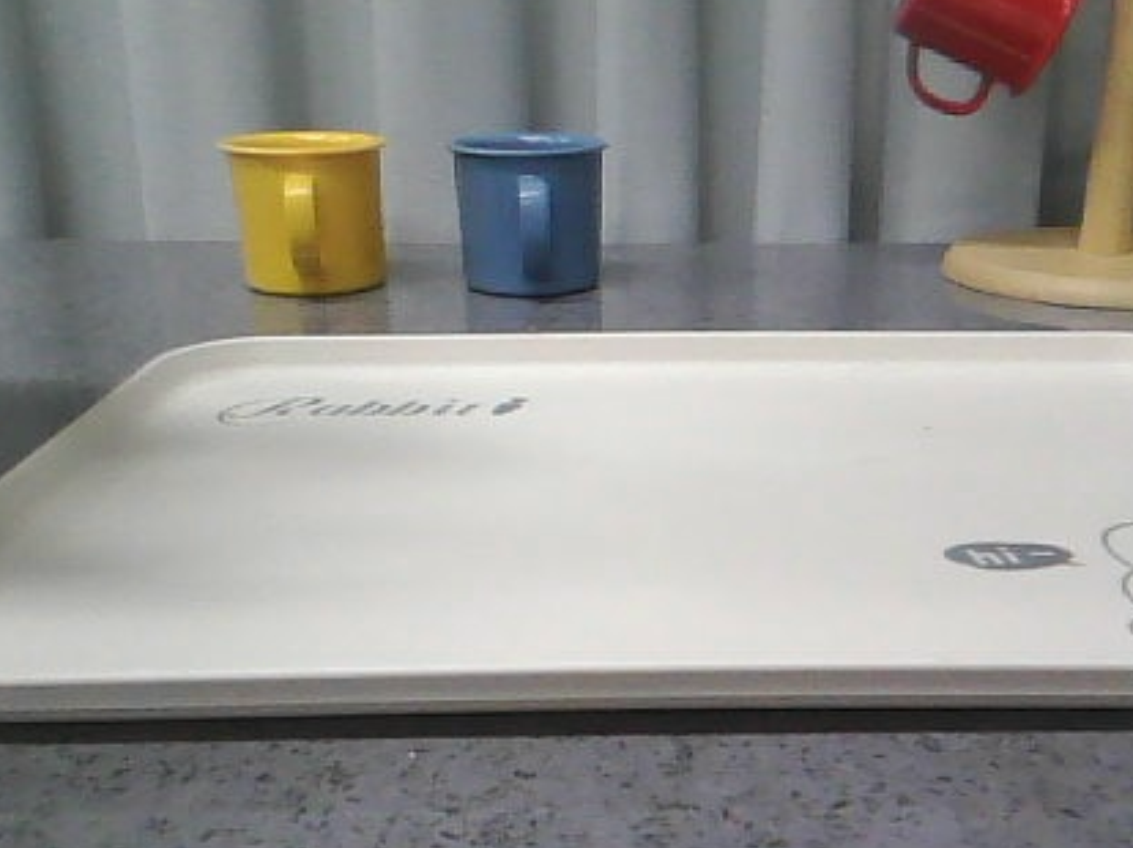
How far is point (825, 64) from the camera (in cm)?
73.3
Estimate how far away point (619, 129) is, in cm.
74.5
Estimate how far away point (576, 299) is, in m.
0.642
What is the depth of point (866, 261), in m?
0.834
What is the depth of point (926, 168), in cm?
76.6
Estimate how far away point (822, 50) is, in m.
0.731
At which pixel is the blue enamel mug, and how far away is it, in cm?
(526, 201), 60.4 cm
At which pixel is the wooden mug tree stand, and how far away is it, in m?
(1104, 263), 0.662 m
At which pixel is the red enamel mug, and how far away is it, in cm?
(1000, 12), 60.5 cm
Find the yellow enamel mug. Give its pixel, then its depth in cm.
(307, 203), 60.0 cm
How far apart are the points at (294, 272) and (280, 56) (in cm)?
22.0
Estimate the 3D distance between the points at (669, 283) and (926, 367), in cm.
31.5
